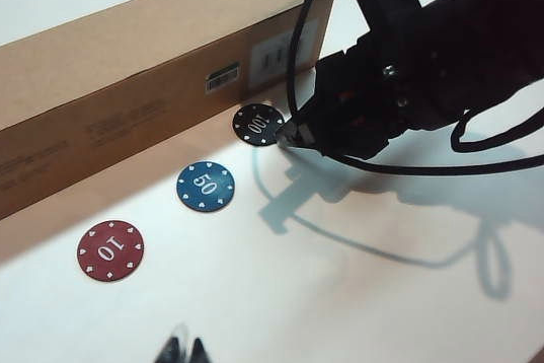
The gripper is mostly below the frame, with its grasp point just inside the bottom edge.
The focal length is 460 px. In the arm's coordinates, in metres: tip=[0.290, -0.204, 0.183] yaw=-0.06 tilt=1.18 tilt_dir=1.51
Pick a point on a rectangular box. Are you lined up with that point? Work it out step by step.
Rectangular box: at (88, 79)
Going straight down, the gripper lands: below the picture
Error right in the picture: about -0.073 m
Error up in the picture: about 0.174 m
Picture right, in the arm's axes = (cos(yaw), sin(yaw)) = (cos(-0.06), sin(-0.06)) = (0.998, -0.060)
Picture up, in the arm's axes = (-sin(yaw), cos(yaw)) = (0.060, 0.998)
Move = error right * picture right + error up * picture up = -0.073 * (0.998, -0.060) + 0.174 * (0.060, 0.998) = (-0.062, 0.178) m
Goal = tip + move = (0.290, -0.204) + (-0.062, 0.178) = (0.228, -0.026) m
Length of the move = sqrt((-0.062)^2 + 0.178^2) = 0.188 m
Lined up (within 0.02 m)? 0.188 >= 0.02, so no
